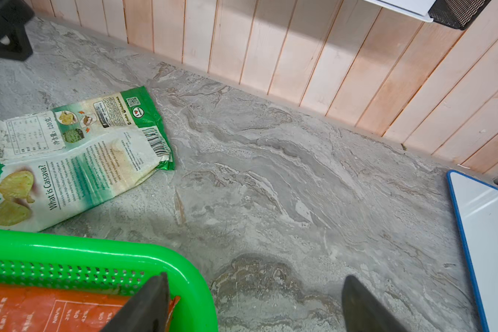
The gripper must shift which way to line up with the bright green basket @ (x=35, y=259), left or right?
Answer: left
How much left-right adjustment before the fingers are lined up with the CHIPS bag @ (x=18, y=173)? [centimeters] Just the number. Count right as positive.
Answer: -30.7
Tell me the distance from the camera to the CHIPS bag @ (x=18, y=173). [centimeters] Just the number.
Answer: 32.0
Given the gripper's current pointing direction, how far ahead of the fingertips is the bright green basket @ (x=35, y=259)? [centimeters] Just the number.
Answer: 8.0
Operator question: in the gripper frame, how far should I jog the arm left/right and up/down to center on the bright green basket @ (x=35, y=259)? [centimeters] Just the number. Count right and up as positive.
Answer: [-18.1, -8.1]
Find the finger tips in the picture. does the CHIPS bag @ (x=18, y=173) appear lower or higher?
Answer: higher
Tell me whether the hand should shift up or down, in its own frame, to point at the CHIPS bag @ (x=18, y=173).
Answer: down
